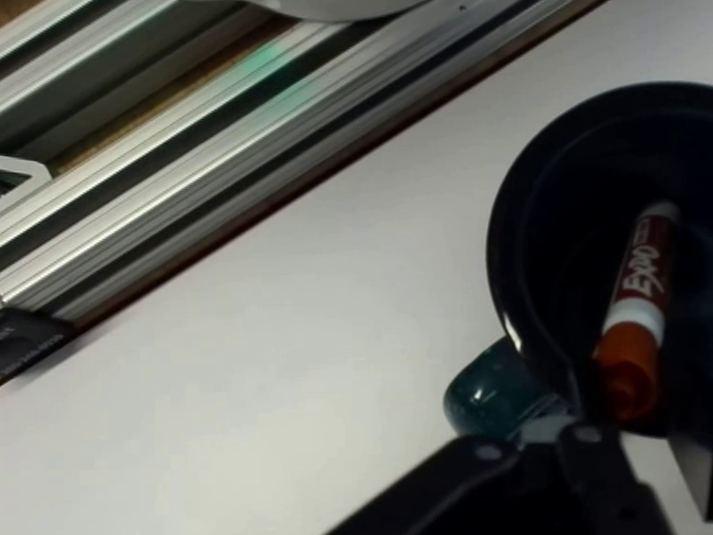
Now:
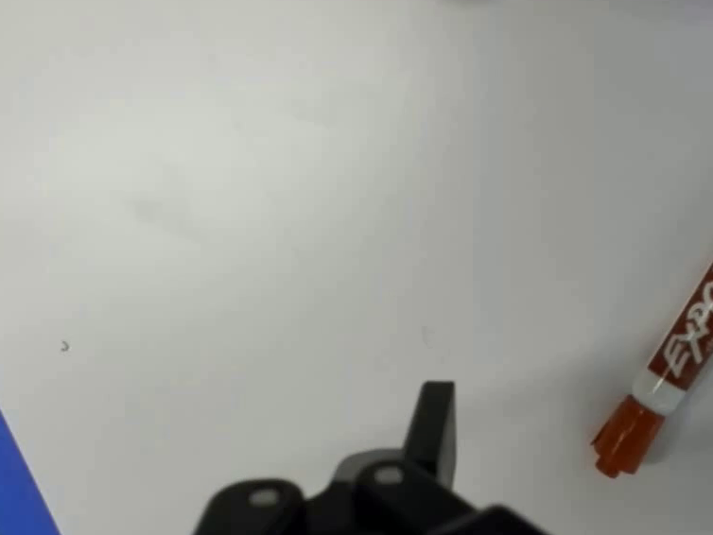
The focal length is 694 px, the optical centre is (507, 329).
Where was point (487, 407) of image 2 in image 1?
out of view
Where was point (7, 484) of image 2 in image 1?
out of view
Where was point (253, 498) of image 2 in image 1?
on the gripper
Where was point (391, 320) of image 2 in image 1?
out of view
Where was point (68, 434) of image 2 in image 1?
out of view
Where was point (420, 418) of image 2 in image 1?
on the gripper
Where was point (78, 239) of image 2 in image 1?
out of view
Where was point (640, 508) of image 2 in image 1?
out of view
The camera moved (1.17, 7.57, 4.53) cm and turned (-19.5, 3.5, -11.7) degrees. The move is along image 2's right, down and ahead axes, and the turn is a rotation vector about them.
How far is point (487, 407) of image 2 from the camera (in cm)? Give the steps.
In image 1: out of view, so can't triangulate
Depth by eye ~ 25.6 cm
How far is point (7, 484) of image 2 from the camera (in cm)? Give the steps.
In image 1: out of view, so can't triangulate
Depth by eye ~ 26.9 cm
